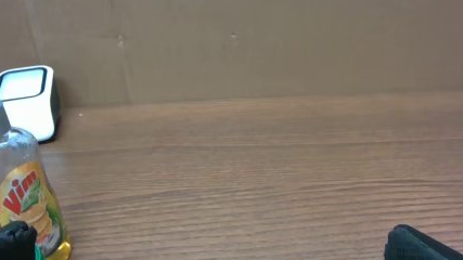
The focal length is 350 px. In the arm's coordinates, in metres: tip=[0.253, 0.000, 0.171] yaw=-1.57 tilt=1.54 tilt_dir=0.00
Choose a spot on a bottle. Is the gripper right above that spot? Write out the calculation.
Bottle: at (11, 194)
Where the gripper would land: below the picture
Error right in the picture ≈ -0.163 m
Error up in the picture ≈ 0.139 m
Picture right, in the arm's axes = (cos(yaw), sin(yaw)) = (cos(-1.57), sin(-1.57)) = (0.001, -1.000)
Picture up, in the arm's axes = (-sin(yaw), cos(yaw)) = (1.000, 0.001)
Move = error right * picture right + error up * picture up = -0.163 * (0.001, -1.000) + 0.139 * (1.000, 0.001) = (0.139, 0.163) m
Goal = tip + move = (0.253, 0.000) + (0.139, 0.163) = (0.392, 0.163) m
Length of the move = sqrt(0.139^2 + 0.163^2) = 0.214 m
Lined up (within 0.02 m)? 0.214 >= 0.02, so no
